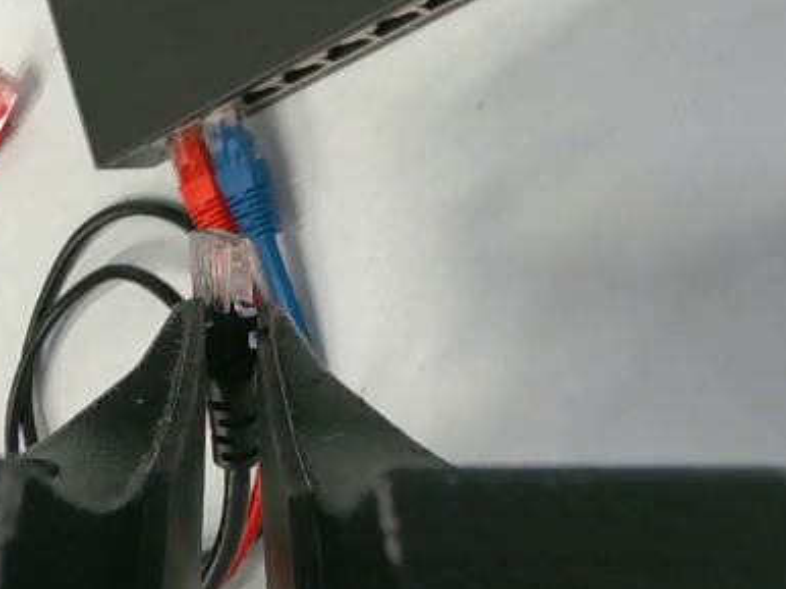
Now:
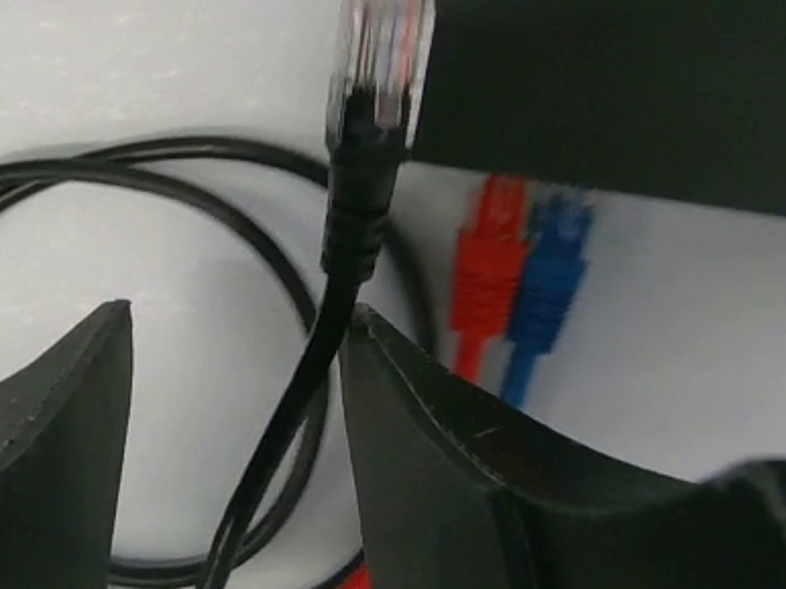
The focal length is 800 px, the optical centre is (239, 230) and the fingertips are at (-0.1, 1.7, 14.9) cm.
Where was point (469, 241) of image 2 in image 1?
[183, 189]
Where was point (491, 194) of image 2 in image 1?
[179, 152]
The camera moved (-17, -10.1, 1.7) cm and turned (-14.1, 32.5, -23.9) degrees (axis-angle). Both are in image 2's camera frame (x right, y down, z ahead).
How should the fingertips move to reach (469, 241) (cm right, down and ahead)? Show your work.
In image 1: (183, 189)
Lens distortion: small
Without the rotation = (183, 189) rotated by (14.1, -32.5, 23.9) degrees = (-277, -189)
Disparity in x = -277 - 469 = -746 px
Pixels from centre = -277 - 239 = -516 px
Depth = (focal length × move right - pixels from centre × move ahead) / disparity = (800 × (-17) - (-516) × 1.7) / (-746) = (-13600 - (-877.2)) / (-746) = -12722.8 / (-746) = 17.1 cm
Right of the camera = (x - centre x) × depth / focal length = (469 - 239) × 17.1 / 800 = 4.9 cm
Down from the camera = (y - centre y) × depth / focal length = (241 - 230) × 17.1 / 800 = 0.2 cm
Offset = (right, down, depth) - fingertips = (4.9, 0.2, 17.1) - (-0.1, 1.7, 14.9) = (5.0, -1.5, 2.2) cm
Between the fingers? no
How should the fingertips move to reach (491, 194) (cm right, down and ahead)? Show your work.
In image 1: (179, 152)
Lens distortion: small
Without the rotation = (179, 152) rotated by (14.1, -32.5, 23.9) degrees = (-264, -238)
Disparity in x = -264 - 491 = -755 px
Pixels from centre = -264 - 239 = -503 px
Depth = (focal length × move right - pixels from centre × move ahead) / disparity = (800 × (-17) - (-503) × 1.7) / (-755) = (-13600 - (-855.1)) / (-755) = -12744.9 / (-755) = 16.9 cm
Right of the camera = (x - centre x) × depth / focal length = (491 - 239) × 16.9 / 800 = 5.3 cm
Down from the camera = (y - centre y) × depth / focal length = (194 - 230) × 16.9 / 800 = -0.8 cm
Offset = (right, down, depth) - fingertips = (5.3, -0.8, 16.9) - (-0.1, 1.7, 14.9) = (5.4, -2.5, 2.0) cm
Between the fingers? no
